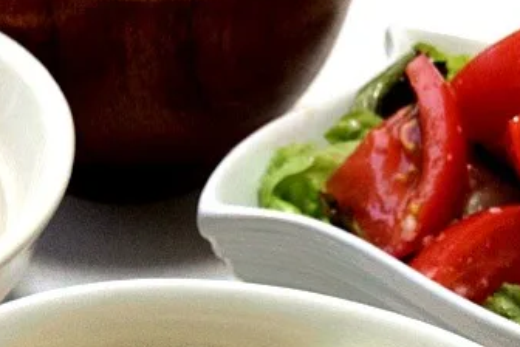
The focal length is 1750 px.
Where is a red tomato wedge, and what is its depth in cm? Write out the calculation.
Location: (407, 169)
Opposite edges: (376, 245), (443, 79)
Apparent size = √((443 - 376)² + (245 - 79)²) = 179 px
Real size ≈ 4.8 cm
Distance from the camera = focal length × real size / apparent size = 1750 × 4.8 / 179 = 46.9 cm
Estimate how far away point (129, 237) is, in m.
0.53
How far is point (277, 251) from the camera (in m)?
0.46
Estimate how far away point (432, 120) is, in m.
0.47
